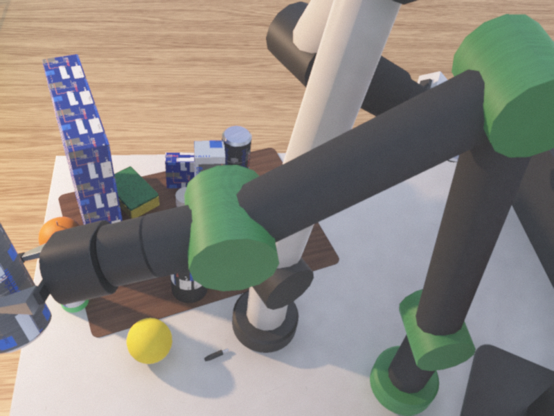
* **farther from camera (the box seen at 179,169 vs the plug seen at 216,354):** the box
* **the point at 542,347 depth (from camera):** 95.3 cm
* **the box seen at 179,169 ↔ the point at 248,243 distance:** 63.1 cm
* **sensor-to-sponge seen at 135,193 distance:** 104.1 cm
* **the point at 248,243 camera depth:** 46.0 cm
